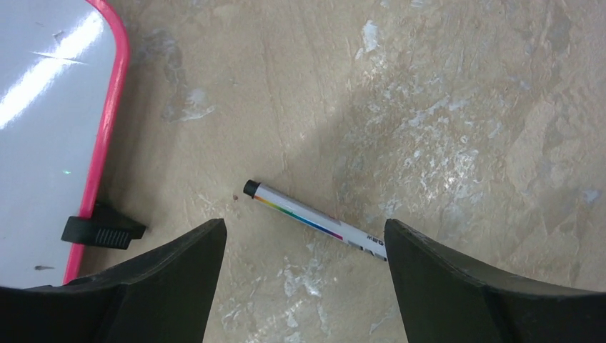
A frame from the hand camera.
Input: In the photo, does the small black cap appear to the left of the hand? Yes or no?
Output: Yes
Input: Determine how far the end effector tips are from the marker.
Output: 43mm
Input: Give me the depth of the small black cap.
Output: 177mm
